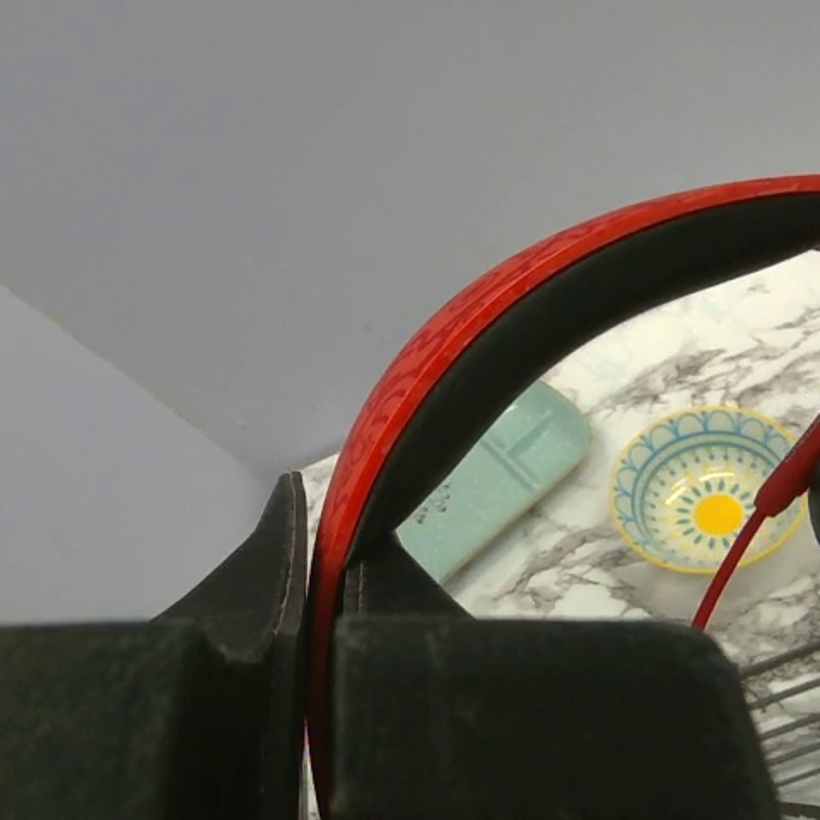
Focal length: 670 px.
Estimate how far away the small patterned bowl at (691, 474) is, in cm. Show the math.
True size ≈ 12.2 cm
Opposite edges: (642, 556), (731, 408)
Size in pixels = √((731 − 642)² + (556 − 408)²) = 173 px
Depth = focal length × true size ÷ size in pixels = 670 × 12.2 ÷ 173 = 47.2 cm
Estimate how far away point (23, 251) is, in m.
0.53
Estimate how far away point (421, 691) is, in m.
0.03
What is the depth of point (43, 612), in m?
0.45
